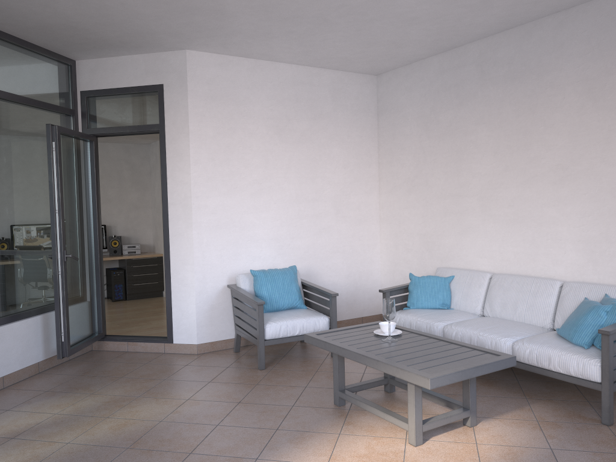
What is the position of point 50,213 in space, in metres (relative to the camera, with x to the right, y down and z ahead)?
(-2.20, -0.15, 4.56)

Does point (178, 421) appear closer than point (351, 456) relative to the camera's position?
No

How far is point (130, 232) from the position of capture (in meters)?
9.51

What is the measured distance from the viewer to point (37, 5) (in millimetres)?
3864

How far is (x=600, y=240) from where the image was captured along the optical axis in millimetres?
4078

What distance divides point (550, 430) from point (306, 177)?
342 cm

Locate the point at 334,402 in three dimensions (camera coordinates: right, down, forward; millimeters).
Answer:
(188, 1205, 3744)

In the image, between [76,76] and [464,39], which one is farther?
[76,76]

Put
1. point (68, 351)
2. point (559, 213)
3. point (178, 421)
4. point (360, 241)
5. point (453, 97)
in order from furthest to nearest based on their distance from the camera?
1. point (360, 241)
2. point (453, 97)
3. point (68, 351)
4. point (559, 213)
5. point (178, 421)

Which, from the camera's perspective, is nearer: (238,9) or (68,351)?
(238,9)

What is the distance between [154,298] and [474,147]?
615 centimetres

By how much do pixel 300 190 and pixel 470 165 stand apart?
1.76 m

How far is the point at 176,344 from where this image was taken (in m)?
5.19

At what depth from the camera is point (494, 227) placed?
16.1ft

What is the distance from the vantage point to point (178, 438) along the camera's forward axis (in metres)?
3.26

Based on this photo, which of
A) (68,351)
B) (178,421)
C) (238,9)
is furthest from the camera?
(68,351)

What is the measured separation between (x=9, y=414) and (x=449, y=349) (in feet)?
10.0

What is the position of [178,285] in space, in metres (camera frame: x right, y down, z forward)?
(-1.25, 0.53, 5.15)

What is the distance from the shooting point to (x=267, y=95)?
18.0ft

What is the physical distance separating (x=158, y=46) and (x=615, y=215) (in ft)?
13.4

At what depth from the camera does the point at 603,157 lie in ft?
13.2

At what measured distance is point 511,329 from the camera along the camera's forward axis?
4.08 metres

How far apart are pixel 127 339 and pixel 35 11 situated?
9.98 ft
